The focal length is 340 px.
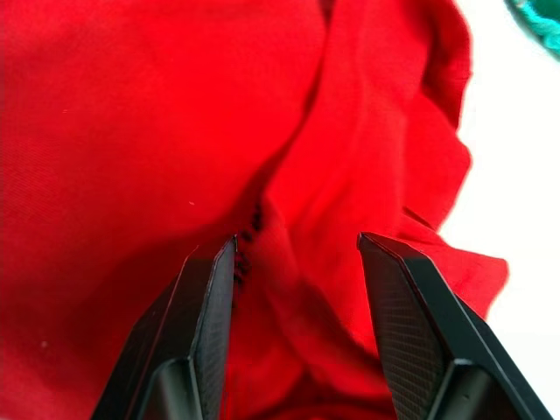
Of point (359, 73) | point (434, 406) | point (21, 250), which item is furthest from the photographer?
point (359, 73)

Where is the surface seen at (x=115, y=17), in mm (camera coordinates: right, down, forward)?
(-47, -54, 97)

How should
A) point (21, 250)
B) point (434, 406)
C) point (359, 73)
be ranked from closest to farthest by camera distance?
1. point (434, 406)
2. point (21, 250)
3. point (359, 73)

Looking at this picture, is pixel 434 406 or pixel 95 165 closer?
pixel 434 406

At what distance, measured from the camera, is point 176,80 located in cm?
10.5

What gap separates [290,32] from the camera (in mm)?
118

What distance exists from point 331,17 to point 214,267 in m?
0.106

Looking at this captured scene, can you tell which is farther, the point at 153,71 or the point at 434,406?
the point at 153,71

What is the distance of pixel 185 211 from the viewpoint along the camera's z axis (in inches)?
4.07

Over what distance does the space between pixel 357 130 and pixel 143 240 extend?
8.0 cm

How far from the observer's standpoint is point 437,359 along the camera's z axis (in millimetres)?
60

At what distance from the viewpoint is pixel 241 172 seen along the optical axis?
11.0 cm

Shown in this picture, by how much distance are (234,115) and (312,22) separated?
4.7 centimetres

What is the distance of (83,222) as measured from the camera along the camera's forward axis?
0.092m

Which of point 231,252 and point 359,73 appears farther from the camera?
point 359,73

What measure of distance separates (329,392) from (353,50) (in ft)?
0.399

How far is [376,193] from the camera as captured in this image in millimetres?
122

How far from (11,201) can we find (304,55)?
99 millimetres

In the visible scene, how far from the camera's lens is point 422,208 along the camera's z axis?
14.2cm

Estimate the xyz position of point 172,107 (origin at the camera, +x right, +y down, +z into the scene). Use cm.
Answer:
(-3.3, -3.0, 10.4)

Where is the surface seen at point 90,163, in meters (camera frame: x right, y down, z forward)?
(-0.053, -0.012, 0.094)

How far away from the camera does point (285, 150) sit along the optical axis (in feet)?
0.378

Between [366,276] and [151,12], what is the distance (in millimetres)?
101
